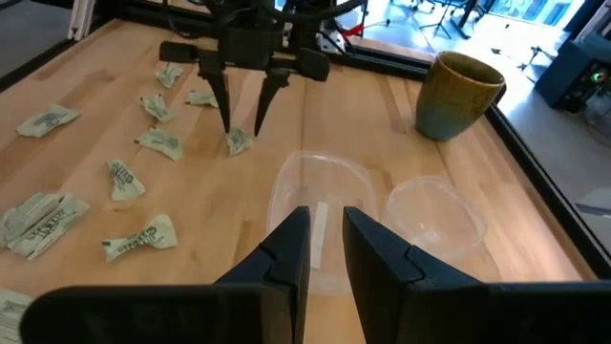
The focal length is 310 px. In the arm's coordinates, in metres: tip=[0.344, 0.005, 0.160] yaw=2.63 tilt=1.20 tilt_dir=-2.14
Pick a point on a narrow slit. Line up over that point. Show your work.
Narrow slit: at (320, 235)
Where the gripper would land: below the picture
Error right in the picture ~ 0.031 m
Error up in the picture ~ 0.122 m
Picture right, in the arm's axes = (cos(yaw), sin(yaw)) = (cos(2.63), sin(2.63)) = (-0.872, 0.490)
Picture up, in the arm's axes = (-sin(yaw), cos(yaw)) = (-0.490, -0.872)
Move = error right * picture right + error up * picture up = 0.031 * (-0.872, 0.490) + 0.122 * (-0.490, -0.872) = (-0.087, -0.091) m
New position = tip + move = (0.344, 0.005) + (-0.087, -0.091) = (0.257, -0.086) m
Length of the move = sqrt((-0.087)**2 + (-0.091)**2) = 0.126 m
Lined up already (within 0.02 m)? 0.126 >= 0.02, so no
